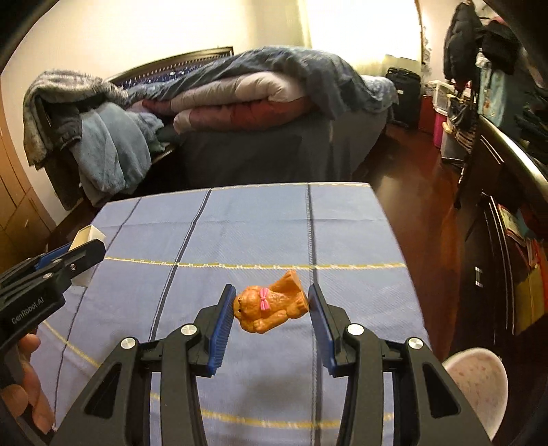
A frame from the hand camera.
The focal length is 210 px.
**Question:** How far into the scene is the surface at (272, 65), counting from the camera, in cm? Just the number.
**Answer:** 39.5

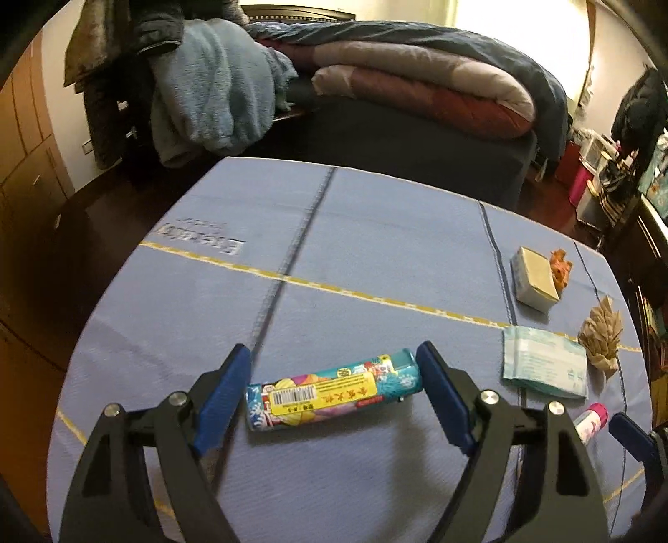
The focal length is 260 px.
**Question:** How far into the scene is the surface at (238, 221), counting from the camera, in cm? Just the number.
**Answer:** 19.3

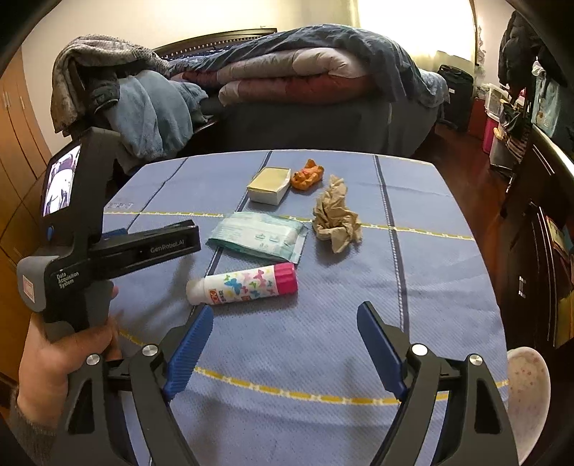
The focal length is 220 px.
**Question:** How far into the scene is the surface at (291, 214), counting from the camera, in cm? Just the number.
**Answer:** 22.6

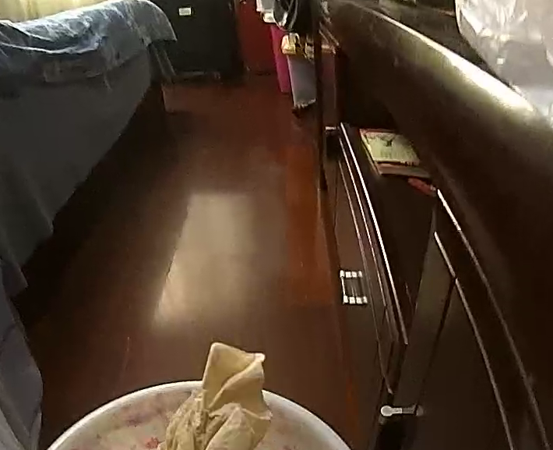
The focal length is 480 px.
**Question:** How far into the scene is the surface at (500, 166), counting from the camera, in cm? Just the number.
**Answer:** 20.3

